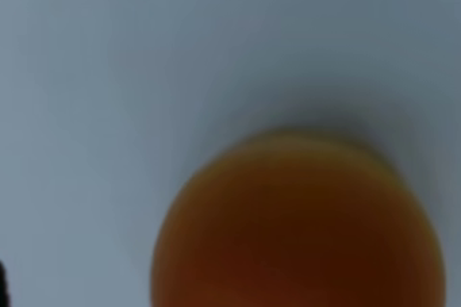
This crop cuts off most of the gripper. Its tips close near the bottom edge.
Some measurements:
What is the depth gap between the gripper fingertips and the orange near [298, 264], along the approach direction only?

4.2 centimeters

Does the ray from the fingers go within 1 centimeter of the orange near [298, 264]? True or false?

false

